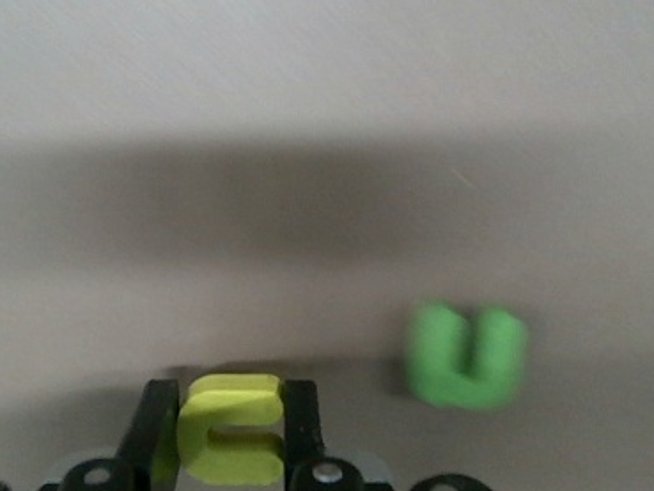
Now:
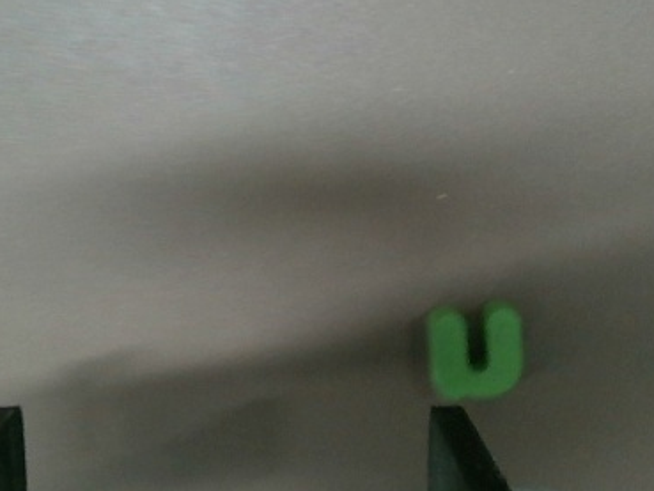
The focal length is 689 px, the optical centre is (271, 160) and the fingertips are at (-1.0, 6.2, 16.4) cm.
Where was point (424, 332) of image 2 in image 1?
[413, 326]
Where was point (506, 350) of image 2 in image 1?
[500, 358]
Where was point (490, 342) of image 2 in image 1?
[482, 347]
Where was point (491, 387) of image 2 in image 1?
[483, 399]
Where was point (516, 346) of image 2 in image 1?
[514, 356]
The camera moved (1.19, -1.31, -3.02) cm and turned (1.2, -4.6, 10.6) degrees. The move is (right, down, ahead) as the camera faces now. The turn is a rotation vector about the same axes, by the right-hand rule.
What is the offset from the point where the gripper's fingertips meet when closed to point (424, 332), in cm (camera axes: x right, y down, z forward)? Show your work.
Same point in image 1: (413, 326)
Lens distortion: small
Without the rotation = (413, 326) rotated by (-1.2, 4.6, -10.6) degrees = (503, 310)
Shift in x = 503 − 424 = 79 px
Pixels from centre = 503 − 271 = 232 px
Depth = (focal length × move right − pixels from centre × move ahead) / shift = (689 × 1.19 − 232 × (-3.02)) / 79 = (819.91 − (-700.64)) / 79 = 1520.55 / 79 = 19.2 cm
Right of the camera = (x − centre x) × depth / focal length = (424 − 271) × 19.2 / 689 = 4.3 cm
Down from the camera = (y − centre y) × depth / focal length = (332 − 160) × 19.2 / 689 = 4.8 cm
From the fingertips = (right, down, depth) − fingertips = (4.3, 4.8, 19.2) − (-1.0, 6.2, 16.4) = (5.3, -1.4, 2.8) cm
Is that point where the fingertips would close? no
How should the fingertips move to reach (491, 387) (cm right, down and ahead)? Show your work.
Same point in image 1: (483, 399)
Lens distortion: small
Without the rotation = (483, 399) rotated by (-1.2, 4.6, -10.6) degrees = (591, 373)
Shift in x = 591 − 491 = 100 px
Pixels from centre = 591 − 271 = 320 px
Depth = (focal length × move right − pixels from centre × move ahead) / shift = (689 × 1.19 − 320 × (-3.02)) / 100 = (819.91 − (-966.4)) / 100 = 1786.31 / 100 = 17.9 cm
Right of the camera = (x − centre x) × depth / focal length = (491 − 271) × 17.9 / 689 = 5.7 cm
Down from the camera = (y − centre y) × depth / focal length = (387 − 160) × 17.9 / 689 = 5.9 cm
From the fingertips = (right, down, depth) − fingertips = (5.7, 5.9, 17.9) − (-1.0, 6.2, 16.4) = (6.7, -0.3, 1.5) cm
Is that point where the fingertips would close? no
